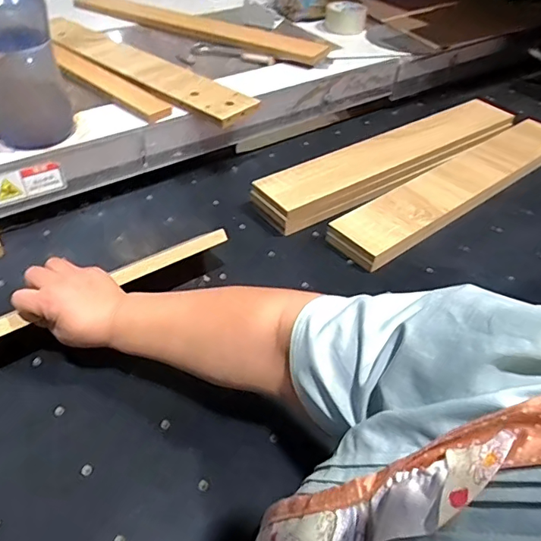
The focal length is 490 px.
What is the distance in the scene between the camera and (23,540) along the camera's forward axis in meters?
0.411

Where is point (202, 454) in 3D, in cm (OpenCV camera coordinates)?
(-6.6, 18.0, 47.7)

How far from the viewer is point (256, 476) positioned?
0.460m

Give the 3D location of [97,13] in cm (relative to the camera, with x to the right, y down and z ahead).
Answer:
(-39.5, -58.7, 109.5)

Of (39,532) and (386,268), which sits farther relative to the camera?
(386,268)

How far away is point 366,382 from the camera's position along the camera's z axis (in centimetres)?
29.5

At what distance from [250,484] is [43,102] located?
0.525 m

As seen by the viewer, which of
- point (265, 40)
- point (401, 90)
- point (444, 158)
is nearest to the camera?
point (444, 158)

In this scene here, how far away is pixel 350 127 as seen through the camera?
103.8 centimetres

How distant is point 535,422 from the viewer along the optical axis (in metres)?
0.208

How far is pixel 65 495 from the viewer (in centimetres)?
43.8

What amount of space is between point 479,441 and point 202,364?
262 millimetres

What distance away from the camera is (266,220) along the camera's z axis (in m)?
0.745

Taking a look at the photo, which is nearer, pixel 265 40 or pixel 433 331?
pixel 433 331

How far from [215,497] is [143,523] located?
65mm

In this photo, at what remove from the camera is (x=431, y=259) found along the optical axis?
0.710m

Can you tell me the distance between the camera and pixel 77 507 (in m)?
0.431

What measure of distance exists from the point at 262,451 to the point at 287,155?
0.599 m

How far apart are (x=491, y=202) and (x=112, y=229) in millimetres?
608

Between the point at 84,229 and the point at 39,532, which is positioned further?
the point at 84,229

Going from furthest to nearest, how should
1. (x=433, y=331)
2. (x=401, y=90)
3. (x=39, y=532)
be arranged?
(x=401, y=90) → (x=39, y=532) → (x=433, y=331)

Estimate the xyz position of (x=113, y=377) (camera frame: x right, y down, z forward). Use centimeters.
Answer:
(-17.3, 11.8, 53.3)

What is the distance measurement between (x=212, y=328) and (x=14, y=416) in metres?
0.245
